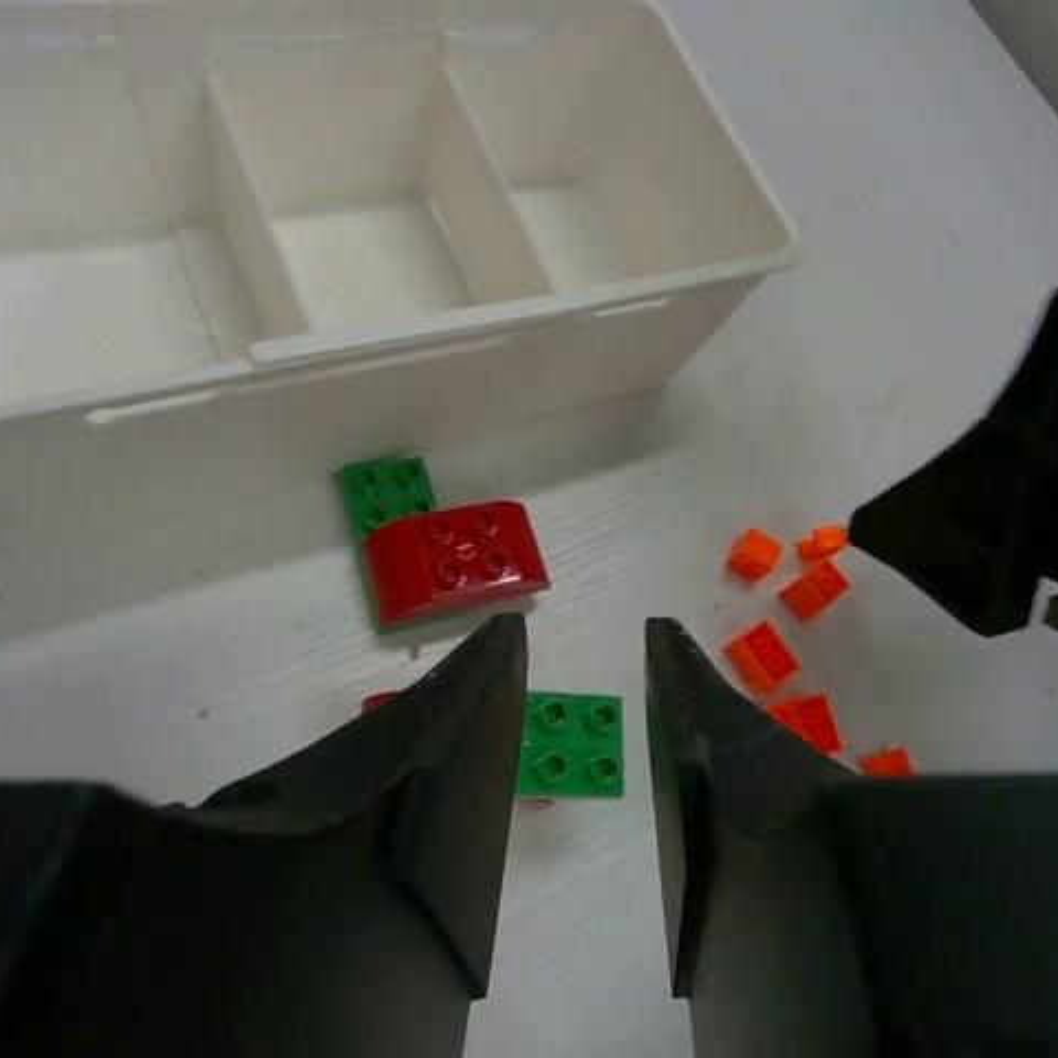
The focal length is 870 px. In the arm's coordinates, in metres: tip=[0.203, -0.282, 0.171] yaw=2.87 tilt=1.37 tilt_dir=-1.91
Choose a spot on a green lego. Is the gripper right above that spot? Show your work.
Green lego: at (574, 759)
Going straight down, the gripper lands at: (460, 803)
Gap right in the picture ≈ 0.027 m
Gap up in the picture ≈ 0.007 m
Picture right, in the arm's axes = (cos(yaw), sin(yaw)) = (cos(2.87), sin(2.87)) = (-0.963, 0.268)
Picture up, in the arm's axes = (-sin(yaw), cos(yaw)) = (-0.268, -0.963)
Move = gap right × picture right + gap up × picture up = 0.027 × (-0.963, 0.268) + 0.007 × (-0.268, -0.963) = (-0.028, 0.000) m
Goal = tip + move = (0.203, -0.282) + (-0.028, 0.000) = (0.175, -0.282) m
Length of the move = √((-0.028)² + 0.000²) = 0.028 m
Lined up (within 0.02 m)? 0.028 ≥ 0.02, so no
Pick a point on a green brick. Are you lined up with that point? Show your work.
Green brick: at (384, 490)
Going straight down, the gripper lands at: (460, 803)
Gap right in the picture ≈ -0.039 m
Gap up in the picture ≈ 0.107 m
Picture right, in the arm's axes = (cos(yaw), sin(yaw)) = (cos(2.87), sin(2.87)) = (-0.963, 0.268)
Picture up, in the arm's axes = (-sin(yaw), cos(yaw)) = (-0.268, -0.963)
Move = gap right × picture right + gap up × picture up = -0.039 × (-0.963, 0.268) + 0.107 × (-0.268, -0.963) = (0.009, -0.113) m
Goal = tip + move = (0.203, -0.282) + (0.009, -0.113) = (0.212, -0.395) m
Length of the move = √(0.009² + (-0.113)²) = 0.113 m
Lined up (within 0.02 m)? 0.113 ≥ 0.02, so no
